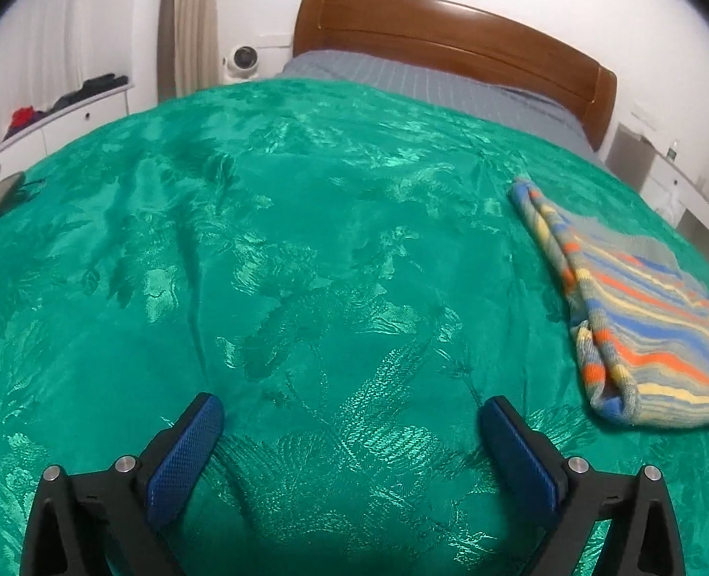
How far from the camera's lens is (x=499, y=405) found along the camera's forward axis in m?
0.083

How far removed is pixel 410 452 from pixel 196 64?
2.132m

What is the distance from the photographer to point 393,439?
8.1 cm

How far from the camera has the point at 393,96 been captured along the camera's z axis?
26.99 inches

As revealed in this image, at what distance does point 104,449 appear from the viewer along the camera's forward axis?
60mm

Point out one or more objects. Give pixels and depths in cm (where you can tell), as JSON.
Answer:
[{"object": "wooden headboard", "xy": [456, 33]}, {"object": "grey sheet", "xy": [406, 78], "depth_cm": 101.6}, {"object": "sweater", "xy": [641, 323]}]

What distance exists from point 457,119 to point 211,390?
663 millimetres

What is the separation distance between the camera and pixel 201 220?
149mm

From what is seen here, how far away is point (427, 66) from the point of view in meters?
1.176

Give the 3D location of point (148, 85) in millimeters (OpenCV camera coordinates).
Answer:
(-1194, -1220, 1219)

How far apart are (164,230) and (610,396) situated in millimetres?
225

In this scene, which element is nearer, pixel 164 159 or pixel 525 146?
pixel 164 159

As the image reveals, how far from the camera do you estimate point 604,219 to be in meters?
0.289

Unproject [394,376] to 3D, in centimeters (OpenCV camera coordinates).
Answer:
(1.3, 2.8, 9.6)

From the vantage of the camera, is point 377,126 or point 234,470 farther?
point 377,126

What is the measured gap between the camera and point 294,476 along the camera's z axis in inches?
2.76

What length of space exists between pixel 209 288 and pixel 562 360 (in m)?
0.151

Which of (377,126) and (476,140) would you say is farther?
(476,140)
